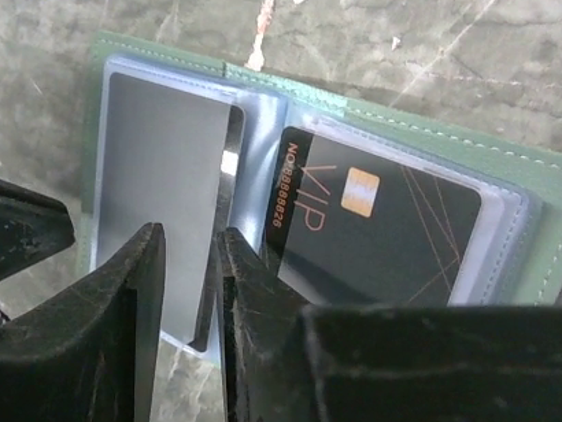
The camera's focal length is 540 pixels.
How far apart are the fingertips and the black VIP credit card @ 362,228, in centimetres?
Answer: Approx. 4.4 cm.
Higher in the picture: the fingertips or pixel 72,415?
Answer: The fingertips.
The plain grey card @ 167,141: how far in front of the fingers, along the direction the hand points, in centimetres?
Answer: Approx. 4.0 cm.
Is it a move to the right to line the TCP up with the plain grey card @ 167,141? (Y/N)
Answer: N.
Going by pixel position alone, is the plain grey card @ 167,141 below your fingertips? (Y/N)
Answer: N.
